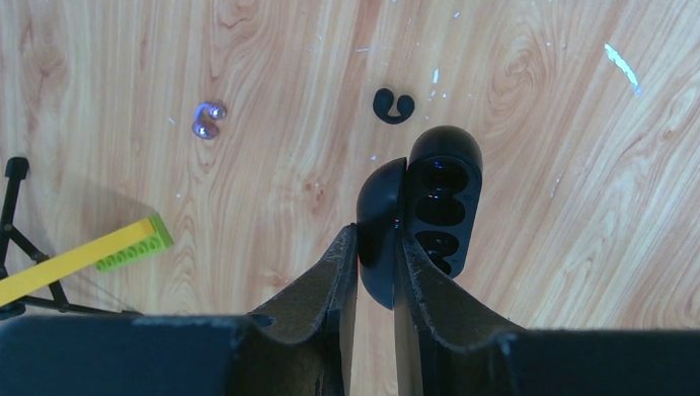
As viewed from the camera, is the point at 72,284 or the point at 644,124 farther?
the point at 72,284

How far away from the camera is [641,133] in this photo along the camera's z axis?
237 millimetres

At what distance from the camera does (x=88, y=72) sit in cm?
38.2

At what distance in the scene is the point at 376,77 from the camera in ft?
0.943

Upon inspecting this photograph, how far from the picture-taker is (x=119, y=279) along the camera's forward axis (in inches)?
17.77

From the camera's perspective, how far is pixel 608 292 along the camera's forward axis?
10.70 inches

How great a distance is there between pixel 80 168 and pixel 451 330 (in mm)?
445

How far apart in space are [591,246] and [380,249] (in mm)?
194

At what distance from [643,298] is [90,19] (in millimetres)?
458

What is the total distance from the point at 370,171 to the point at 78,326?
27.8 centimetres

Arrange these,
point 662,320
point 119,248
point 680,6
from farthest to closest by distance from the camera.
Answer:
point 119,248 > point 662,320 > point 680,6

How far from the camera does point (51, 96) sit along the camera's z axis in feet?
1.339

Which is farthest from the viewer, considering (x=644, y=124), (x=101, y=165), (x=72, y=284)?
(x=72, y=284)

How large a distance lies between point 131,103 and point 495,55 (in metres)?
0.296

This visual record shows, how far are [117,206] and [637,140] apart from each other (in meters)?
0.423

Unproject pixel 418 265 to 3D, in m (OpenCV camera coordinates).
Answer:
(0.017, 0.016, 0.105)

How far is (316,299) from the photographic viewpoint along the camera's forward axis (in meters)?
0.087

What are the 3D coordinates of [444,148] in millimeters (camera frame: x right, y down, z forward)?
(29, -15, 132)

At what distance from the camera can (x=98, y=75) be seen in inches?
14.93

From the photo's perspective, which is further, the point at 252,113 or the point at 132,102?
the point at 132,102

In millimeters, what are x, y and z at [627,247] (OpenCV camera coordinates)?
(172, 31, 259)

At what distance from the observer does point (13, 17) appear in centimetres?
39.5

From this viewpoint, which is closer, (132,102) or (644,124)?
(644,124)
